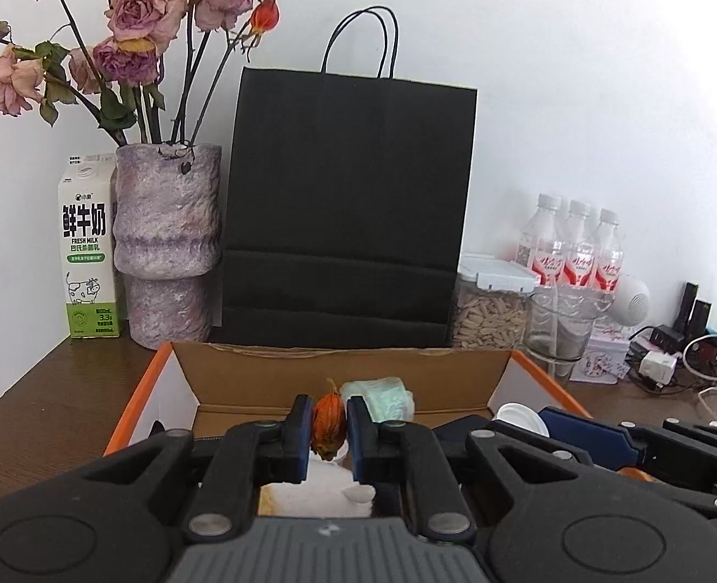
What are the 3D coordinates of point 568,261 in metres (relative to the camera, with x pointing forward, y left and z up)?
(0.527, -0.300, 0.044)

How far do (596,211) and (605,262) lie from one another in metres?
0.086

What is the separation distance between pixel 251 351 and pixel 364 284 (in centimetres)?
15.7

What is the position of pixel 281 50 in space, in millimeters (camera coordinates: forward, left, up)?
(457, 95, 314)

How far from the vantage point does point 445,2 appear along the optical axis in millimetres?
454

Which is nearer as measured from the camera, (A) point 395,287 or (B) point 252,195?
(B) point 252,195

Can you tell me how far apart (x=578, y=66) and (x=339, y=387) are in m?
0.579

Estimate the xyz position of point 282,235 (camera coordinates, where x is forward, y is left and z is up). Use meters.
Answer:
(0.424, 0.080, 0.060)

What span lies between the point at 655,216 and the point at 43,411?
911 millimetres

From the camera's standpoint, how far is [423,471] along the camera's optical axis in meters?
0.077

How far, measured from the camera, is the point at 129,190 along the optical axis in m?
0.378

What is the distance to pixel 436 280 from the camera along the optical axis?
443mm

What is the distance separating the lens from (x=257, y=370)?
0.342 metres

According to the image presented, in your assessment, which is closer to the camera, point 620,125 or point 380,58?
point 380,58

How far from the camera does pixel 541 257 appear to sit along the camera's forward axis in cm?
51.1

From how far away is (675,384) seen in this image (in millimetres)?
483

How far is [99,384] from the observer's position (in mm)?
356

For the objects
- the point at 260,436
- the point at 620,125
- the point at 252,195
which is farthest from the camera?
the point at 620,125

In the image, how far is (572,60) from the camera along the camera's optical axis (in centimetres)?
48.7

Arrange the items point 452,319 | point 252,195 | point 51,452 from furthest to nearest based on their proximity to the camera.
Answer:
point 452,319 > point 252,195 > point 51,452

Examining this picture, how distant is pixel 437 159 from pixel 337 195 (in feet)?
0.369

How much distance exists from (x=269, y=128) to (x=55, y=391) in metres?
0.357

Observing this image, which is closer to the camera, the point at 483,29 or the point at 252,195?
the point at 252,195
